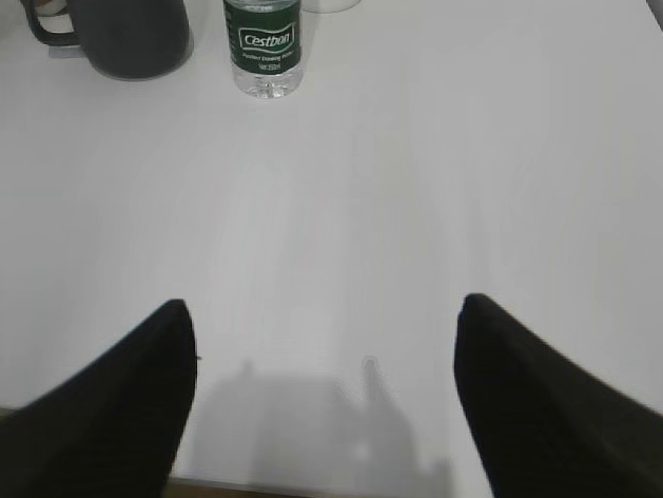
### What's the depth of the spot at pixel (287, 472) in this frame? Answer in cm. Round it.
About 26 centimeters.

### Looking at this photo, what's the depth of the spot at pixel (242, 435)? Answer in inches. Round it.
About 11 inches.

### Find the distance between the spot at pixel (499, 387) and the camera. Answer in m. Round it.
About 0.10 meters.

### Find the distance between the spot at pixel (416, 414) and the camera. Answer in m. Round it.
About 0.28 meters.

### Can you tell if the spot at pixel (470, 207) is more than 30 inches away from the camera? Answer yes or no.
No.

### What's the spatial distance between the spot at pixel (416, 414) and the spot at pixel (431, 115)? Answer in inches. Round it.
About 9 inches.

